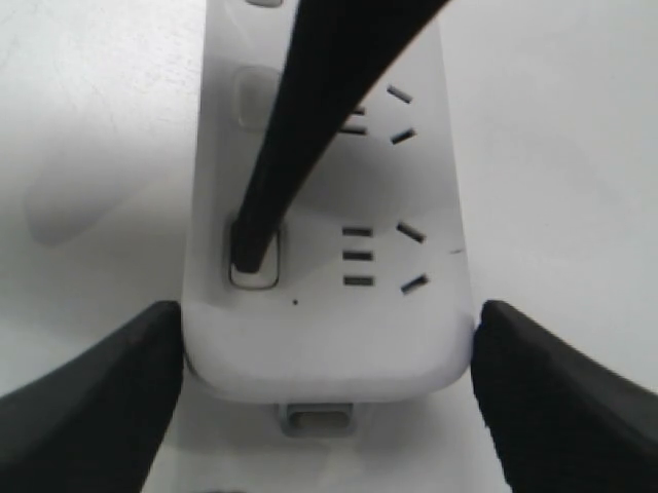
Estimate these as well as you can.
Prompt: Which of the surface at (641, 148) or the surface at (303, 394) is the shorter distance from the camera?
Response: The surface at (303, 394).

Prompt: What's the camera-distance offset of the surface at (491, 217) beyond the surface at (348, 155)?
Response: Approximately 4.3 centimetres.

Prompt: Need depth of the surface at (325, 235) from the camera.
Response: Approximately 11.6 centimetres.

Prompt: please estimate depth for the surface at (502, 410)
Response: Approximately 10.5 centimetres.

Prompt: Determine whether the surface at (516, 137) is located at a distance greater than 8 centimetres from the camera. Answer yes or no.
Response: Yes.

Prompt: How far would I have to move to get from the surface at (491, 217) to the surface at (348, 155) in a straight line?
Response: Approximately 6.7 centimetres.

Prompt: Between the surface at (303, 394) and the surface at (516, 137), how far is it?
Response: Approximately 12.4 centimetres.

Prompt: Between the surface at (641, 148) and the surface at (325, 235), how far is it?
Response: Approximately 14.2 centimetres.

